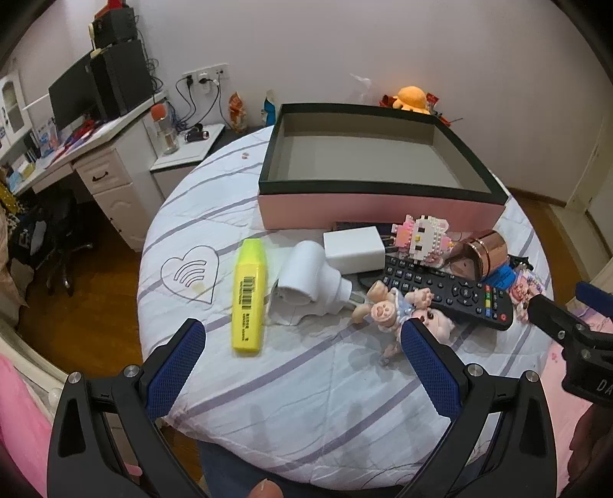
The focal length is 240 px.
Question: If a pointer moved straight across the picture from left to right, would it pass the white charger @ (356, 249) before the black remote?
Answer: Yes

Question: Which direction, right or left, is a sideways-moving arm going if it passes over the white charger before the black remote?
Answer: Right

